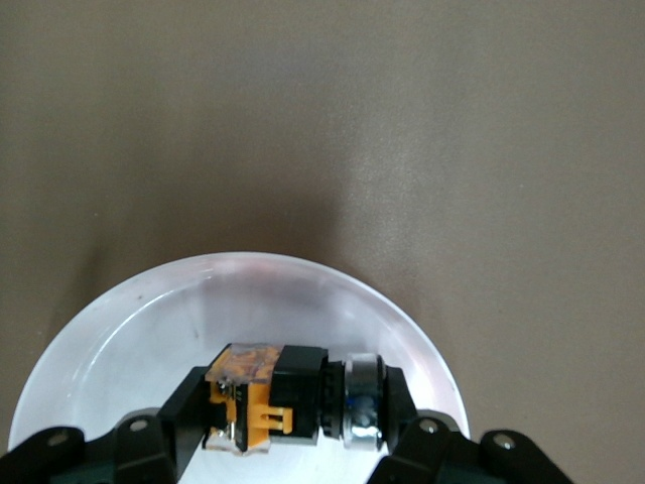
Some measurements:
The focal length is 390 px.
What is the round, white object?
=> A plate or shallow dish
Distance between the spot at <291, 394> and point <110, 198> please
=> approx 108 mm
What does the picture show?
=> A black gripper holds a black and orange component with a metal ring over a white plate on a plain brownish surface.
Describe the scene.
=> A black two-fingered gripper reaches in from the bottom of the view, holding a small black and orange component with clear plastic and a shiny metal ring. Below it is a round white plate or shallow dish. The plate sits on a plain brownish-grey surface with soft shadows and nothing else on it.
